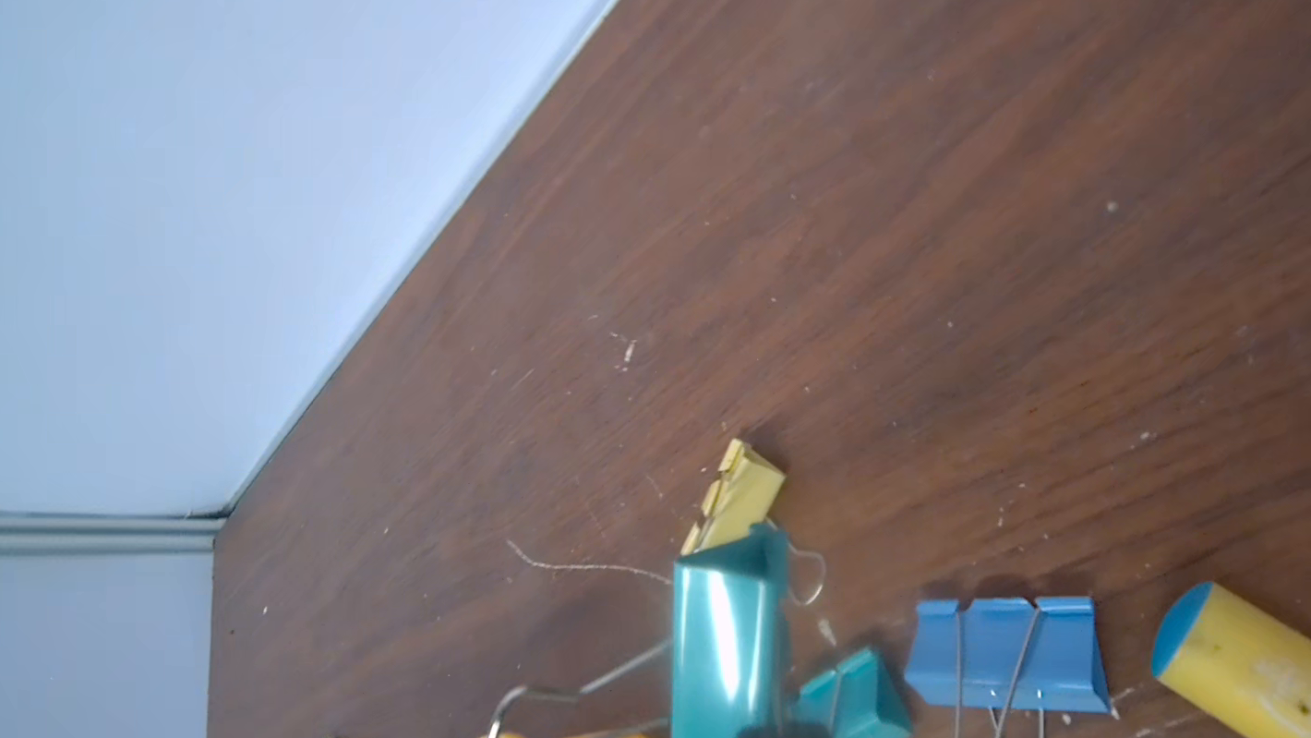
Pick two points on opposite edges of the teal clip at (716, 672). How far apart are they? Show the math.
Actual size ≈ 2.1 cm
Edge pixels: (673, 671), (784, 674)
Apparent size = √((784 - 673)² + (674 - 671)²) = 111 px
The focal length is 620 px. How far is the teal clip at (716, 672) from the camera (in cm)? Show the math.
Depth = focal length · actual size / apparent size = 620 · 2.1 / 111 = 11.7 cm
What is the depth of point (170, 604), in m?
0.658
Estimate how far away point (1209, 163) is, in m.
0.174
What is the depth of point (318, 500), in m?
0.515
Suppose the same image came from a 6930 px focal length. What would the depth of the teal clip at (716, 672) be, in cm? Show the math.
Depth = focal length · actual size / apparent size = 6930 · 2.1 / 111 = 131.1 cm
